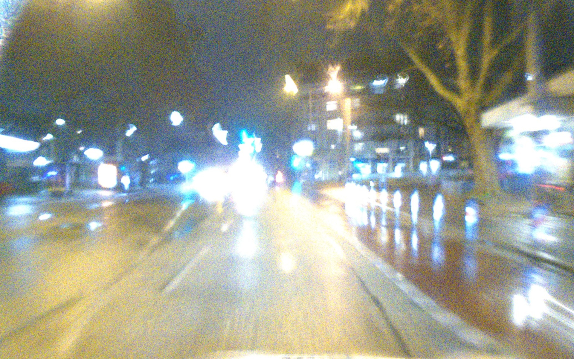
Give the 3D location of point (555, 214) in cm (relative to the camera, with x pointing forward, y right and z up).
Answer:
(879, 480, -65)

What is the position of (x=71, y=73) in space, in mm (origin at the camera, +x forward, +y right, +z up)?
(35988, -16437, 7315)

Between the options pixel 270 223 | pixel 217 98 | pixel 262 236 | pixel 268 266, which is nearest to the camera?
pixel 268 266

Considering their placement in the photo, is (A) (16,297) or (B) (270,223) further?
(B) (270,223)

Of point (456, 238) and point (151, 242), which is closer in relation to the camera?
point (151, 242)

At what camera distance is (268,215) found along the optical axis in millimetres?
15199

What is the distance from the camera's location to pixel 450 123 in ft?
153

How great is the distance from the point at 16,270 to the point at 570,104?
14.6 metres

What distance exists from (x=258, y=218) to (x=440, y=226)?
5108mm

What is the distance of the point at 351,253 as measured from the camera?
850cm

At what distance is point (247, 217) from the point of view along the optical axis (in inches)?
576

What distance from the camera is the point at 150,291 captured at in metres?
5.87

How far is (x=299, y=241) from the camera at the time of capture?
388 inches

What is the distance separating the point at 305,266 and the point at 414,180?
8.44 metres

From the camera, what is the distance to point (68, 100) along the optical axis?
108 ft

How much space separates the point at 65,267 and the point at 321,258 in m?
3.96

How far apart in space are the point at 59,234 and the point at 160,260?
478 centimetres

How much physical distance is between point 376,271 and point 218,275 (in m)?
2.25

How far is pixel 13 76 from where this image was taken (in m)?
30.6

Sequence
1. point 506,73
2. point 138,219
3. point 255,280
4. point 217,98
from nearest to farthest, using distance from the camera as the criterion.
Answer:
point 255,280 < point 138,219 < point 506,73 < point 217,98

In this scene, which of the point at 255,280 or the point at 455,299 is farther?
the point at 255,280

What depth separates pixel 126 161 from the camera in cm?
4742

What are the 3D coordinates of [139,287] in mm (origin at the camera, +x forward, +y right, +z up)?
(5966, -1880, -1310)
